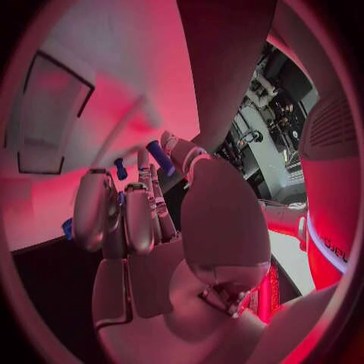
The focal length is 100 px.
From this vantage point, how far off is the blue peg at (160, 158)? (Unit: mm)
129 mm

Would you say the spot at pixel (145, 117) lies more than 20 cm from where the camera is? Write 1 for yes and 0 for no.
0

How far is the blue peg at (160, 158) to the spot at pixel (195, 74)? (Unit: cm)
9.3 cm

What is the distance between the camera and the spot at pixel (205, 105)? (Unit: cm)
14.9 cm

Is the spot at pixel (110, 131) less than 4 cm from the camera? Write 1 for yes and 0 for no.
0

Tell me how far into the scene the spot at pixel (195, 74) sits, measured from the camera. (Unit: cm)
8.6 cm

